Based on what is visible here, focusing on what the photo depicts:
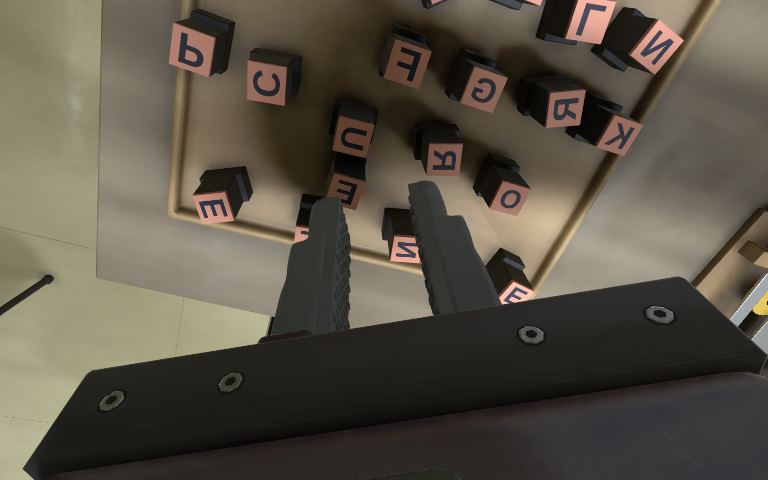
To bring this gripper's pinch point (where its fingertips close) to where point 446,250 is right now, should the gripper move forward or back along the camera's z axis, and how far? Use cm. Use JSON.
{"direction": "back", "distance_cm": 4.7}

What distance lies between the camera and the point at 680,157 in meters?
0.248

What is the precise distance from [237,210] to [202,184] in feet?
0.068

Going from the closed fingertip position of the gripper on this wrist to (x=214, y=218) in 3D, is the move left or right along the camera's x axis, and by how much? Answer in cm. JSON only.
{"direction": "left", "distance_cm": 8.0}

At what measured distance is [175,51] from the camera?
0.170m

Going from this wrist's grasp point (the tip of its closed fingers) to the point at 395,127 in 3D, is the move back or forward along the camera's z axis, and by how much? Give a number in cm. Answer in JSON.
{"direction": "forward", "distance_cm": 6.0}

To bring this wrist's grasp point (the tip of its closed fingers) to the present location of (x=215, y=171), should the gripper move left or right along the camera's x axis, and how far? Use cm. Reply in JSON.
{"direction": "left", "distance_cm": 8.7}

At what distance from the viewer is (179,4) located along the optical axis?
0.194 m

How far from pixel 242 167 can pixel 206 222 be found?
3.7 cm

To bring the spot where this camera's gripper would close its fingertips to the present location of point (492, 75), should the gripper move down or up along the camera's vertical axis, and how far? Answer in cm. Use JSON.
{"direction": "up", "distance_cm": 5.9}

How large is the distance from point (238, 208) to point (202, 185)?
0.020m

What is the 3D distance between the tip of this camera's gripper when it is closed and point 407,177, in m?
0.081

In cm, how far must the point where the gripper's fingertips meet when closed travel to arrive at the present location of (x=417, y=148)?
6.9

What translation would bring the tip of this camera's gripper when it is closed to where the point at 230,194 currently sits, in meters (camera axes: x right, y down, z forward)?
(-0.073, -0.012, 0.046)

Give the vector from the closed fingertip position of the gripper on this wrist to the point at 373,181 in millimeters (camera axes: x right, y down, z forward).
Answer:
(-4, -22, 76)

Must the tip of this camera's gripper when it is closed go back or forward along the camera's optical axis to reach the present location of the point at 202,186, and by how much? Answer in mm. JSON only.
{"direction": "forward", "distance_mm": 47}

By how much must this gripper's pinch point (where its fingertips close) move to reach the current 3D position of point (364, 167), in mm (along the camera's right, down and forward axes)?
(-8, -27, 56)

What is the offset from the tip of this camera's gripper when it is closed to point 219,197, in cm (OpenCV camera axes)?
(-7.6, -1.0, 4.1)

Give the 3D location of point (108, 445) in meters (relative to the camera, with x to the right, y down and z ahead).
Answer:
(-0.042, 0.031, 0.065)

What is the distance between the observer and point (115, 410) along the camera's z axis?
0.233 feet
